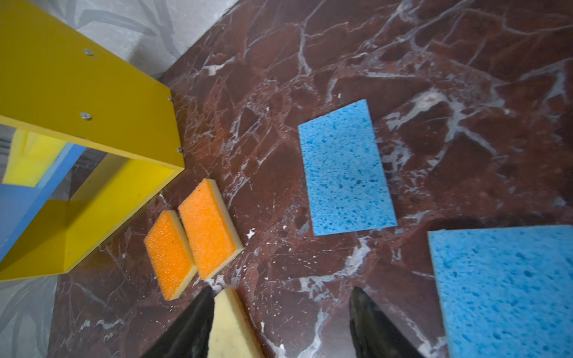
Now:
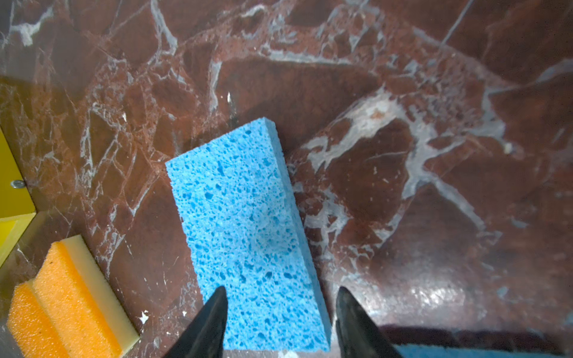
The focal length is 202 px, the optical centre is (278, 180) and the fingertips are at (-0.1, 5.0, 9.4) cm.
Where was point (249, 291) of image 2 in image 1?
[344, 193]
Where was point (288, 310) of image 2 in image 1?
[370, 202]
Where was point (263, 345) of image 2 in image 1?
[350, 228]
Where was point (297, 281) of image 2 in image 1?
[377, 183]
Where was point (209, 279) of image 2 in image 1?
[316, 189]
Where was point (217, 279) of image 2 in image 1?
[322, 188]
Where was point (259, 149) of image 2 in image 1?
[361, 114]
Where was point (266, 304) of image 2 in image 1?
[355, 200]
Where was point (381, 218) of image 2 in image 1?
[432, 153]
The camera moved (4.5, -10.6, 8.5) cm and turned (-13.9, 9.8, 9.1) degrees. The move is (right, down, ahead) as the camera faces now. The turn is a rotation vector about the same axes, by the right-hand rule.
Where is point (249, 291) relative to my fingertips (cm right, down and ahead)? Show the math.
Same point in image 1: (344, 193)
Lens distortion: small
Without the rotation = (344, 193) rotated by (13.9, -9.8, -9.1) degrees = (306, 136)
Shift in y = 136 - 291 = -155 px
Pixels from centre = 136 - 180 = -44 px
Depth = (focal length * move down - pixels from centre * move ahead) / shift = (202 * (-10.6) - (-44) * 8.5) / (-155) = (-2141.2 - (-374)) / (-155) = -1767.2 / (-155) = 11.4 cm
Right of the camera: about -1.6 cm
Down from the camera: about 5.9 cm
Offset = (right, down, depth) - fingertips = (-1.6, 5.9, 11.4) - (-0.1, 5.0, 9.4) = (-1.5, 0.9, 2.0) cm
Is that point where the fingertips would close? maybe
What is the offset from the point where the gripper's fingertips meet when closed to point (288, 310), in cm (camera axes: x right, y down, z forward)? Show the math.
Same point in image 1: (370, 202)
Lens distortion: small
Without the rotation = (370, 202) rotated by (13.9, -9.8, -9.1) degrees = (330, 141)
Shift in y = 141 - 310 = -169 px
Pixels from centre = 141 - 180 = -39 px
Depth = (focal length * move down - pixels from centre * move ahead) / shift = (202 * (-10.6) - (-39) * 8.5) / (-169) = (-2141.2 - (-331.5)) / (-169) = -1809.7 / (-169) = 10.7 cm
Right of the camera: about 0.5 cm
Down from the camera: about 6.4 cm
Offset = (right, down, depth) - fingertips = (0.5, 6.4, 10.7) - (-0.1, 5.0, 9.4) = (0.6, 1.4, 1.3) cm
Is that point where the fingertips would close? no
